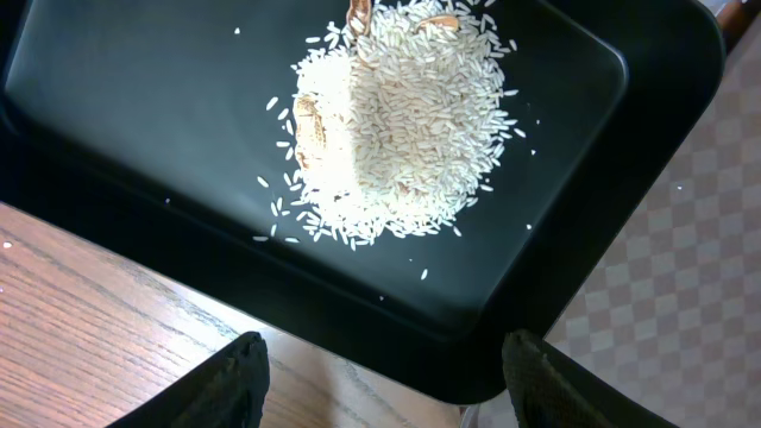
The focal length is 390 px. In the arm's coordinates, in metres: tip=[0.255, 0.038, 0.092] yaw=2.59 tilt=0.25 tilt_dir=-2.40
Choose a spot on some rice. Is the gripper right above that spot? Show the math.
Rice: pixel (402, 87)
Where the gripper would land: (367, 239)
Gap right in the image ≈ 0.014 m
Gap up in the image ≈ 0.072 m
Image right, in the arm's axes = (cos(yaw), sin(yaw)) = (cos(2.59), sin(2.59)) = (-0.852, 0.524)
Image up, in the arm's axes = (-sin(yaw), cos(yaw)) = (-0.524, -0.852)
Move = gap right · image right + gap up · image up = 0.014 · (-0.852, 0.524) + 0.072 · (-0.524, -0.852) = (-0.050, -0.054) m
Target = tip + move = (0.255, 0.038) + (-0.050, -0.054) = (0.205, -0.016) m
Length of the move = √((-0.050)² + (-0.054)²) = 0.074 m
Lined up (within 0.02 m)? 0.074 ≥ 0.02, so no
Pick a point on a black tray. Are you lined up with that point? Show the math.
Black tray: pixel (138, 130)
Where the gripper would land: (367, 239)
Gap right in the image ≈ -0.106 m
Gap up in the image ≈ 0.052 m
Image right, in the arm's axes = (cos(yaw), sin(yaw)) = (cos(2.59), sin(2.59)) = (-0.852, 0.524)
Image up, in the arm's axes = (-sin(yaw), cos(yaw)) = (-0.524, -0.852)
Move = gap right · image right + gap up · image up = -0.106 · (-0.852, 0.524) + 0.052 · (-0.524, -0.852) = (0.063, -0.100) m
Target = tip + move = (0.255, 0.038) + (0.063, -0.100) = (0.318, -0.062) m
Length of the move = √(0.063² + (-0.100)²) = 0.118 m
Lined up (within 0.02 m)? 0.118 ≥ 0.02, so no
